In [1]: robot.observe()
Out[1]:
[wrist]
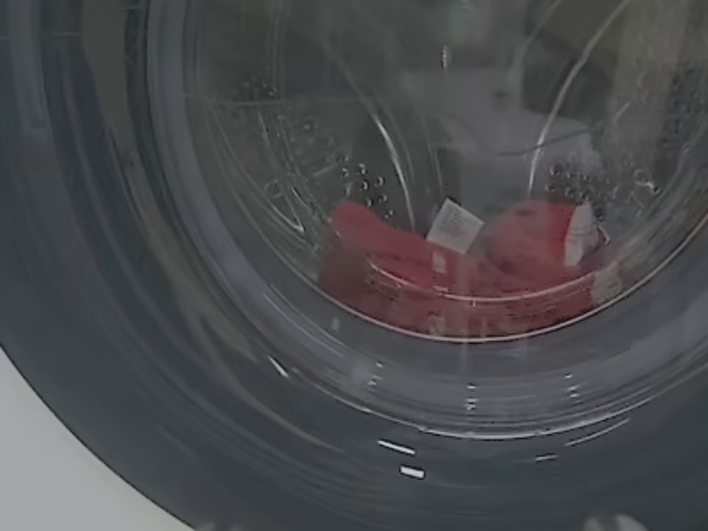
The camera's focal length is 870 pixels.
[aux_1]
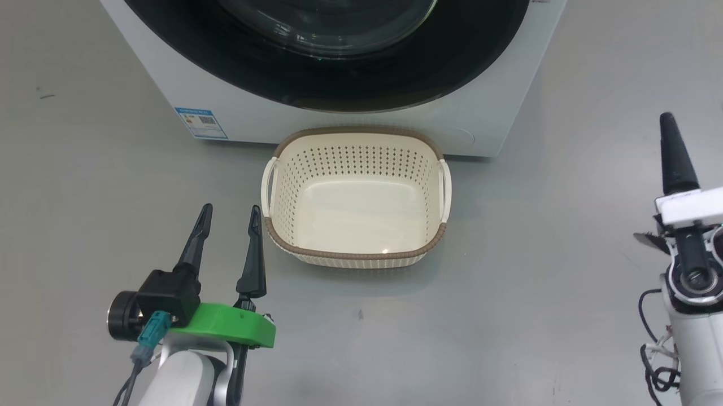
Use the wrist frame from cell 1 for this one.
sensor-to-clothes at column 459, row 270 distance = 19.8 in
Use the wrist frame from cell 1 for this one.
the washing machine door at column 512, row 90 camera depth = 17.8 in
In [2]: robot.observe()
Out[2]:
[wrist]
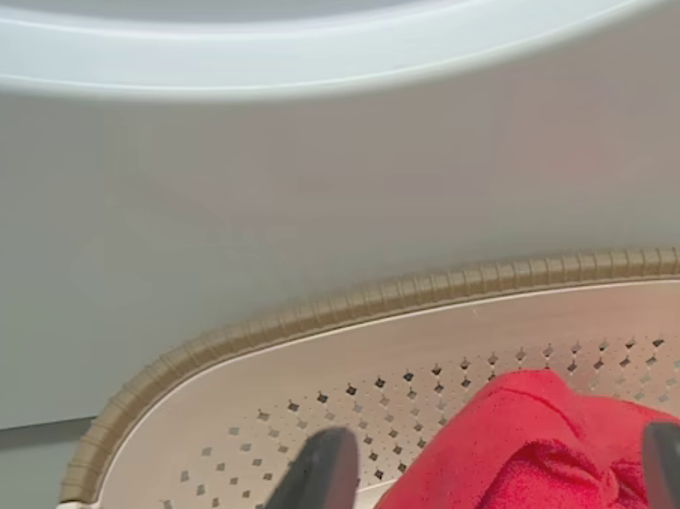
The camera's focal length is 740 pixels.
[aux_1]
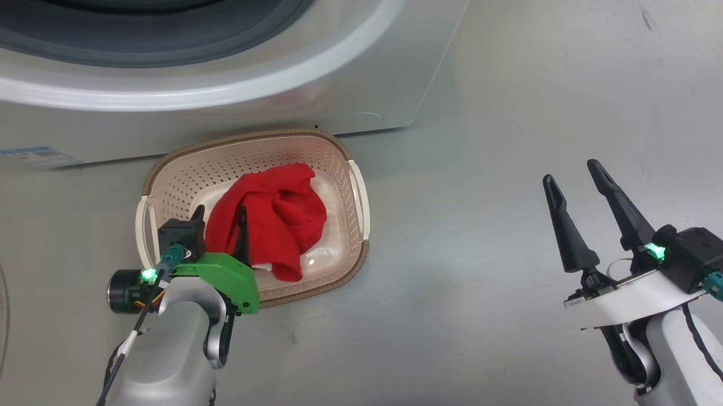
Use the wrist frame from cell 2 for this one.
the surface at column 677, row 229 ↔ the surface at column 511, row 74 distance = 4.7 in
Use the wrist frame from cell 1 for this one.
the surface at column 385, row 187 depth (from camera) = 19.5 in
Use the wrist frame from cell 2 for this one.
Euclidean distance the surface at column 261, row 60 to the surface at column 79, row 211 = 3.2 in
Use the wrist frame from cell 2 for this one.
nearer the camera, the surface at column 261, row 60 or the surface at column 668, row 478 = the surface at column 668, row 478
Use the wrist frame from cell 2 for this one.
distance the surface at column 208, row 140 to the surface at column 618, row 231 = 6.1 in
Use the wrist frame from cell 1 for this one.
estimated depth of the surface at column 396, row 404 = 17.0 in
